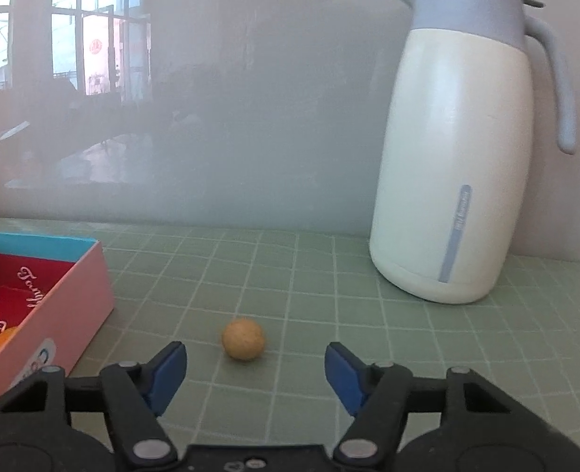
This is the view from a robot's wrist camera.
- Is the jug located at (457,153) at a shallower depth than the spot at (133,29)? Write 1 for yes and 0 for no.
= 1
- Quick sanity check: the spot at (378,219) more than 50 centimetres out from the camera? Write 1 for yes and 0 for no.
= 0
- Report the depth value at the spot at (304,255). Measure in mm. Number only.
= 328
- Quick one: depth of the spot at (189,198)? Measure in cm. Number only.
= 39.5
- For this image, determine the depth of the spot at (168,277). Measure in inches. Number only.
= 11.1
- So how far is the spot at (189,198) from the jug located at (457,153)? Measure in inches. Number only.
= 11.5
